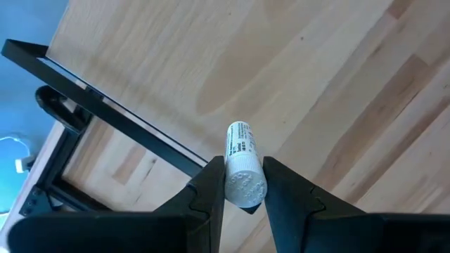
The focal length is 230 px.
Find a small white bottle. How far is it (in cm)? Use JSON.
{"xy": [246, 183], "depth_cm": 8.9}
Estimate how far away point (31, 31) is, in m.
1.091
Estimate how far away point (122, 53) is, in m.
0.172
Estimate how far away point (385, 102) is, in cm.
31.4
